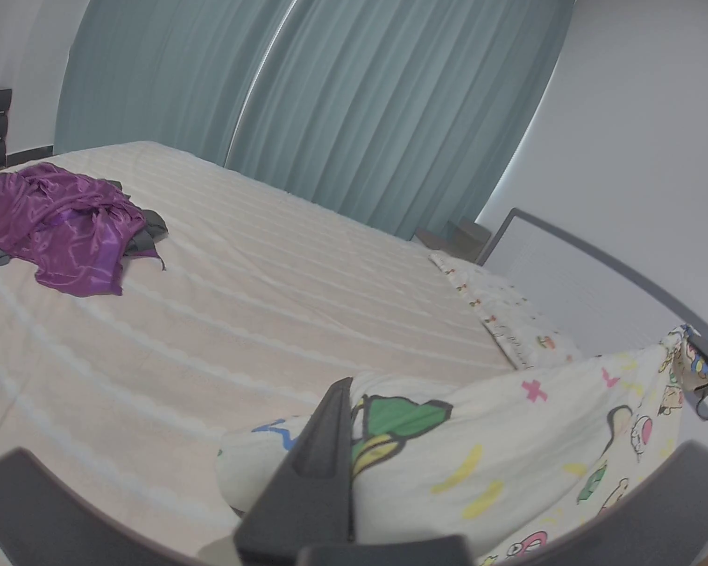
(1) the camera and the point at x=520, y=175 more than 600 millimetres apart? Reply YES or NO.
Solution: YES
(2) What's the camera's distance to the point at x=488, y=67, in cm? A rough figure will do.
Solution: 101 centimetres from the camera.
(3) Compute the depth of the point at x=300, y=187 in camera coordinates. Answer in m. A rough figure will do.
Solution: The camera is 1.34 metres from the point at x=300, y=187.
